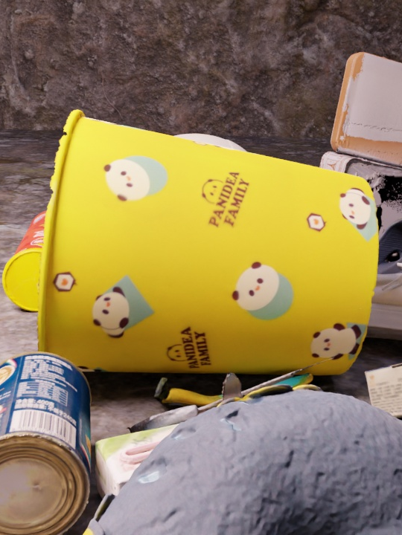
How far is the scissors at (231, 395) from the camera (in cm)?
46.8
